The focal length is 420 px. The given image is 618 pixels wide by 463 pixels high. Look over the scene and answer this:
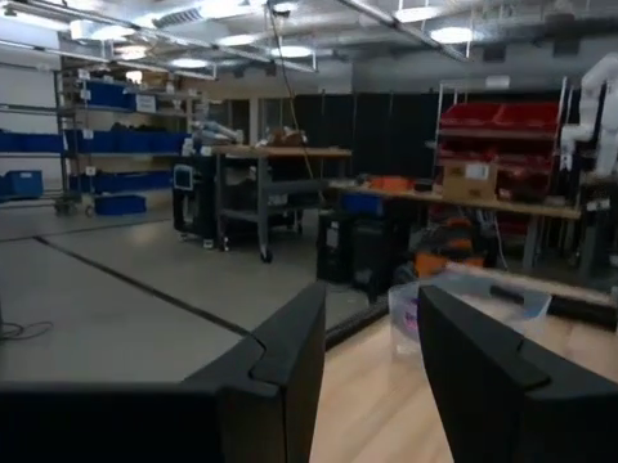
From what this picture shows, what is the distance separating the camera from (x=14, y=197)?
15.712 ft

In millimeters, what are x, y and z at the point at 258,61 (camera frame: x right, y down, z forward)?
(-676, -2296, 5680)

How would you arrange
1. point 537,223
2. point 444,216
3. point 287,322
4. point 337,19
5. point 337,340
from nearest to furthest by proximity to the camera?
point 287,322
point 337,340
point 537,223
point 444,216
point 337,19

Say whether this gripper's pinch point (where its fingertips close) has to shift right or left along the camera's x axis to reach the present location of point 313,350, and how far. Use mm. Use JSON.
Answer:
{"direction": "left", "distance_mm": 18}

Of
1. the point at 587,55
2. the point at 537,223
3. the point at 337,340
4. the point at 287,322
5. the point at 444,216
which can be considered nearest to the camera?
the point at 287,322

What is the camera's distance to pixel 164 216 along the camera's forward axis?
563.5 centimetres

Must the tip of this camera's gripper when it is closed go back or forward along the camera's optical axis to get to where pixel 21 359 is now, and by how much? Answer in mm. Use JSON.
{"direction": "forward", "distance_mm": 1971}

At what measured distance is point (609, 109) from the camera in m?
2.080

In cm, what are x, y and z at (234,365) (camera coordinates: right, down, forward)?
(-1.1, 2.1, 6.4)

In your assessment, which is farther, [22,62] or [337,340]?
[22,62]

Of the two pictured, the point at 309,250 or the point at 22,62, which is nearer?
the point at 309,250

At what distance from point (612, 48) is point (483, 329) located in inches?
200.34

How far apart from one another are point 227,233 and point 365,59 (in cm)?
289.0

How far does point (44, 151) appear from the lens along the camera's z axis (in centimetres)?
488.3

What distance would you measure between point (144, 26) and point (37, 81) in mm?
1383

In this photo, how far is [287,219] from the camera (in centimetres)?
462.4

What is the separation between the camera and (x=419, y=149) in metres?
4.568

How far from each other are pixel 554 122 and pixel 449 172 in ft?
4.754

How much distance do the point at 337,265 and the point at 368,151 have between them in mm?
2096

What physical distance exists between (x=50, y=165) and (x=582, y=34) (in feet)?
19.642

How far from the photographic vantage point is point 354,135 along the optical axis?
197.62 inches

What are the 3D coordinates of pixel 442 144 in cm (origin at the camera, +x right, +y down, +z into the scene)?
(138.6, -90.3, 424.0)

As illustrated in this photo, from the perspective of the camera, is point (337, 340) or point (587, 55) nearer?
point (337, 340)

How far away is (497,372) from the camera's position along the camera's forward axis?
0.208 feet

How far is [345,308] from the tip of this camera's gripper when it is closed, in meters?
2.808

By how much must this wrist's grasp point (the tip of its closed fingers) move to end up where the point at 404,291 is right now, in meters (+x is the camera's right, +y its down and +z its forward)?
(0.109, 0.059, 0.437)

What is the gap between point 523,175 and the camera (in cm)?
274.9
